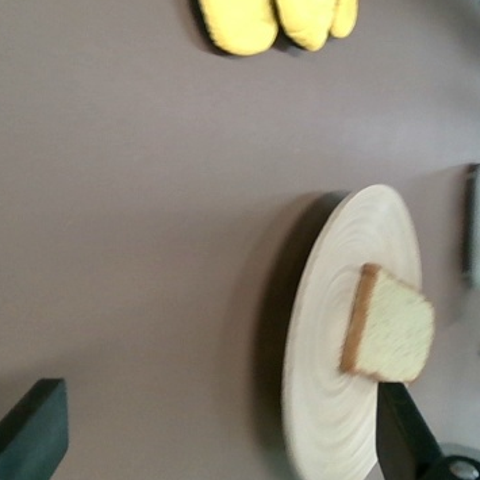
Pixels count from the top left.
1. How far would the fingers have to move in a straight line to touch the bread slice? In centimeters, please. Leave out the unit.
42
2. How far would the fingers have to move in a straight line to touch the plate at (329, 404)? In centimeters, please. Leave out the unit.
37
